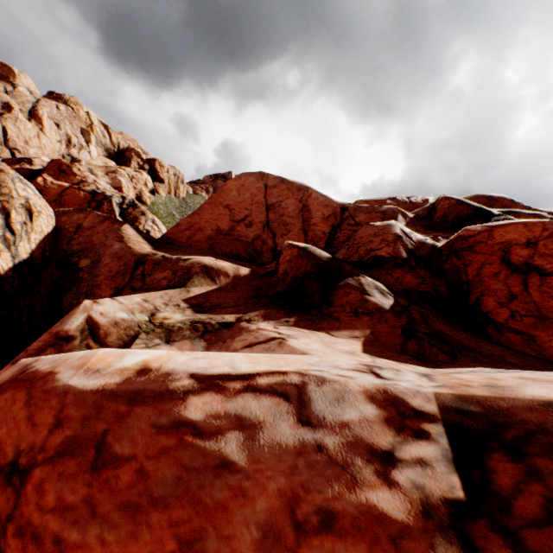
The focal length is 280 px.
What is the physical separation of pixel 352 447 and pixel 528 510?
1.69m

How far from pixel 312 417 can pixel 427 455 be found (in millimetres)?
1402

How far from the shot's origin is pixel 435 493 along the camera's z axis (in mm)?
2922

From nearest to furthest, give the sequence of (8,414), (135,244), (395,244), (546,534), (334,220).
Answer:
(546,534) → (8,414) → (395,244) → (135,244) → (334,220)

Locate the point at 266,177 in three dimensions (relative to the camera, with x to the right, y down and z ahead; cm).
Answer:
(-99, -986, 2755)

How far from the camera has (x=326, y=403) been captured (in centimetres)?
366

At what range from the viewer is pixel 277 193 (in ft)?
86.9

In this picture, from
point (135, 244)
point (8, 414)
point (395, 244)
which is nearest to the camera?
point (8, 414)

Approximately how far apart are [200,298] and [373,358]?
788 cm

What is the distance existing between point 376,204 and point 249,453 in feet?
106

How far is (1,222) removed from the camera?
14602 mm

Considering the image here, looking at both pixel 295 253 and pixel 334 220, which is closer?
pixel 295 253

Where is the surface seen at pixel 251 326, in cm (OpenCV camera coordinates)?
(-83, 167, 930)

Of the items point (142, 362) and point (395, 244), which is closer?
point (142, 362)

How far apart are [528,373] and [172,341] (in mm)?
8759

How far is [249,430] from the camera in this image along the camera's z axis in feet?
10.3

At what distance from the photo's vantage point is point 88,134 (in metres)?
40.2

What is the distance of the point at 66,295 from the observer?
54.4ft

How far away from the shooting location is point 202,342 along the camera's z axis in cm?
901

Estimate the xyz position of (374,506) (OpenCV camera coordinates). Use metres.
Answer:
(0.96, 2.25, 2.71)

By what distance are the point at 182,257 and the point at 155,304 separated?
5.33 m

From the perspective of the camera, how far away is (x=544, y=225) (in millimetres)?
10984

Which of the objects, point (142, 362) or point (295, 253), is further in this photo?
point (295, 253)
